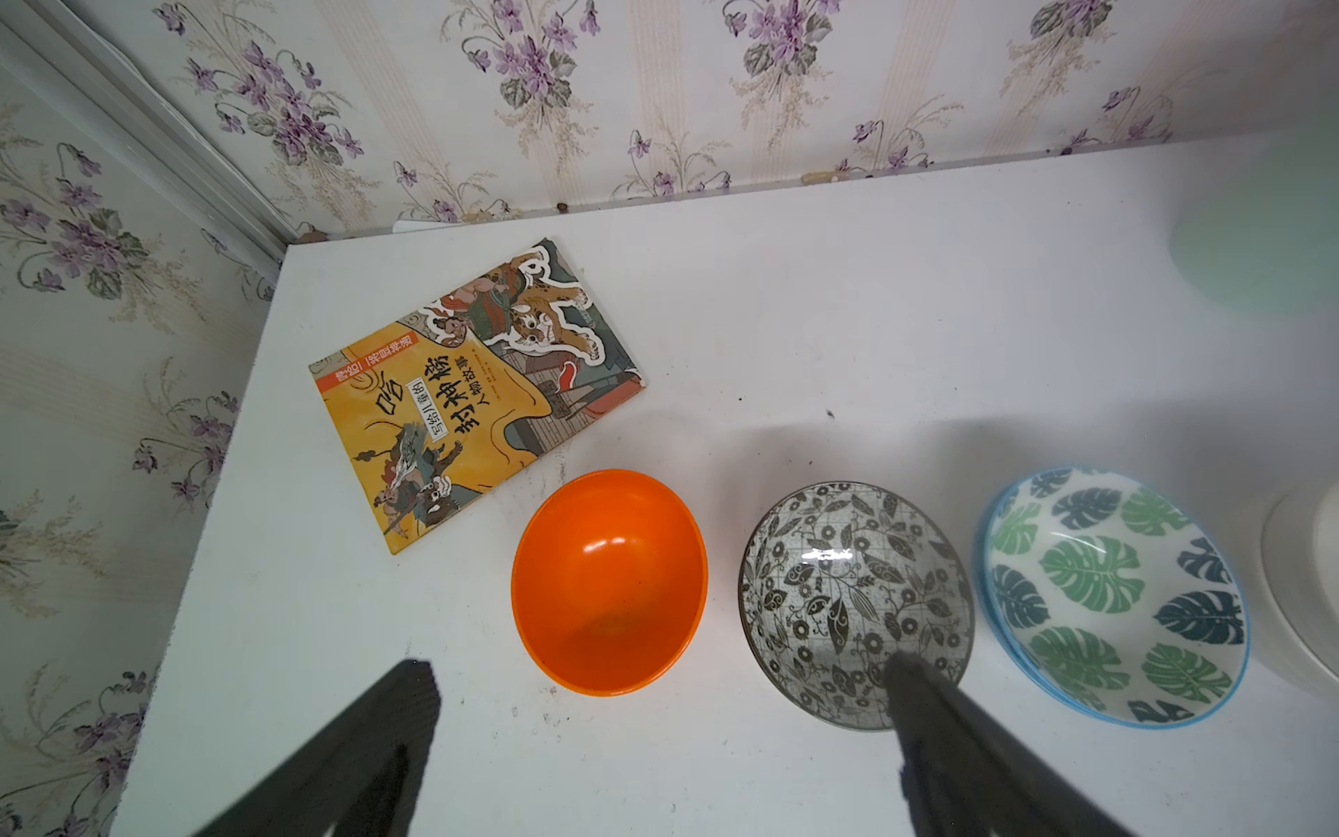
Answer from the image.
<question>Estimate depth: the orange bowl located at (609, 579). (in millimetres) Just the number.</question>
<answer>307</answer>
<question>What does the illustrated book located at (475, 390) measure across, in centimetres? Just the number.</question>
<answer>23.0</answer>
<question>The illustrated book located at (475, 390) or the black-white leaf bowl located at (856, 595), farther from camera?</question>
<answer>illustrated book</answer>
